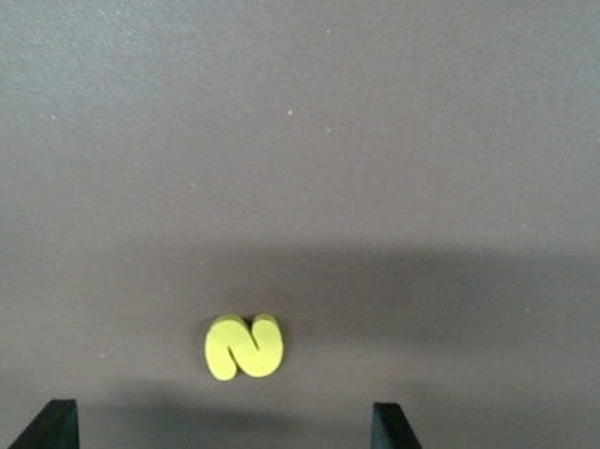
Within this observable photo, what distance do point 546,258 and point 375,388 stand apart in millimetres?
71

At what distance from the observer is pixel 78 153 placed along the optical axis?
0.172 m

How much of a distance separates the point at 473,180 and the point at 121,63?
0.118 meters

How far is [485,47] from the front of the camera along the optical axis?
0.575 ft

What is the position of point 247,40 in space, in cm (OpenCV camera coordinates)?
(-1.7, -5.8, 17.0)

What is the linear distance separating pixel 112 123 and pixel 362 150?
0.080m

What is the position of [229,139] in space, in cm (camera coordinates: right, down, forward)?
(-2.3, -2.7, 17.4)

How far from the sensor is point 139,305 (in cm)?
17.9

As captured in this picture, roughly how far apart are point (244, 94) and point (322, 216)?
4.6 cm

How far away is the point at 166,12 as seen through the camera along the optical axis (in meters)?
0.168

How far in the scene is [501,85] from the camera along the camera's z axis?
17.7 cm

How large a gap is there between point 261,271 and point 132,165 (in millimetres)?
54

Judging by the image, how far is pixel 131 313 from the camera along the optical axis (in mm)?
179

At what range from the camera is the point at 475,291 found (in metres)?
0.185

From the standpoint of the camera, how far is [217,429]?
18.6 centimetres

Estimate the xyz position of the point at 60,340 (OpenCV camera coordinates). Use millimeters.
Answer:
(-80, 39, 179)

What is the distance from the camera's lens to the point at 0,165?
0.559 feet

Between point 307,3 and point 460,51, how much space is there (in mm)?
50
